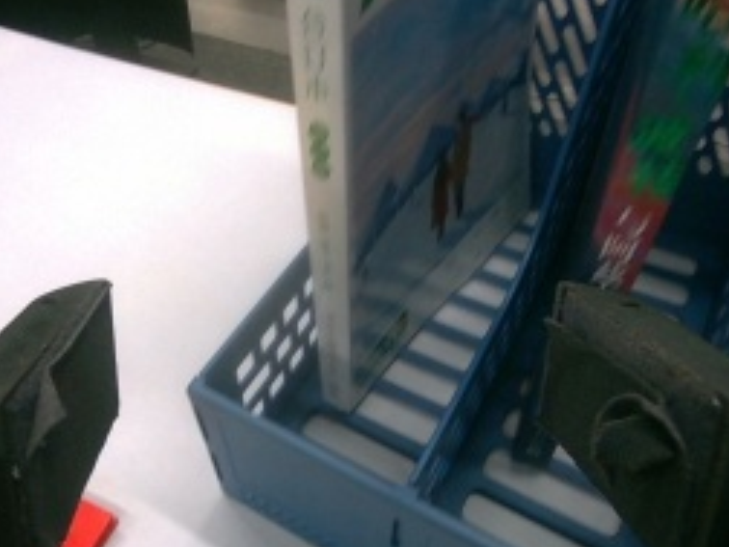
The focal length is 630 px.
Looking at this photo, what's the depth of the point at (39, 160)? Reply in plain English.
The depth is 451 millimetres.

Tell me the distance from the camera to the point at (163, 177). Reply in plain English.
Close to 436 millimetres.

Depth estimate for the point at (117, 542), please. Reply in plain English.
Maybe 266 millimetres.

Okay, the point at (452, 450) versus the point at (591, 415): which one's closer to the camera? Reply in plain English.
Looks like the point at (591, 415).

